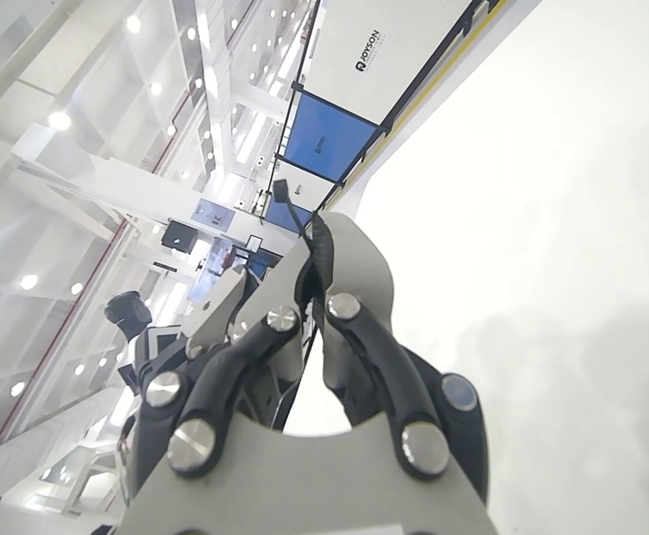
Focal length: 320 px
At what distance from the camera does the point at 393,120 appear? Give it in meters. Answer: 2.720
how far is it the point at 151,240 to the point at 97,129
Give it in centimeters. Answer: 209.0
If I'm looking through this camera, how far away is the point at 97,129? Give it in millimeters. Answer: 4128
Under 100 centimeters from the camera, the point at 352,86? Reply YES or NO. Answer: NO
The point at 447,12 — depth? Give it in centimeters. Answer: 183.9
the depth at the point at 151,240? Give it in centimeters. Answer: 561.4
